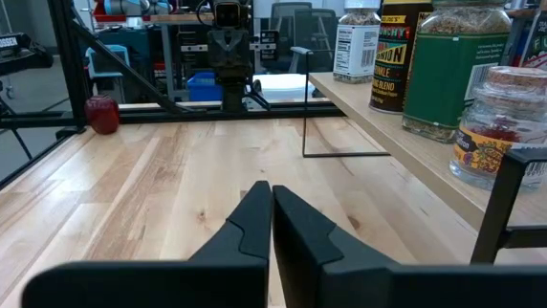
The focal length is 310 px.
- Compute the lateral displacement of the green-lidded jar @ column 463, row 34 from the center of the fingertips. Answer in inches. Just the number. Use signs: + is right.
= +5.1
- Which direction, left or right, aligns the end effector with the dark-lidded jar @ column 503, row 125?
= right
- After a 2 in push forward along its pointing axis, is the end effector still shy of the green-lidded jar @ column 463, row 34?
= Yes.
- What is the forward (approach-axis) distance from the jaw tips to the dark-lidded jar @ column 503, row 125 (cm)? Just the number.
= 5.0
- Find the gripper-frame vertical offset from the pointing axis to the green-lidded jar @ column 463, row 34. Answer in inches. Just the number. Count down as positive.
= -2.0
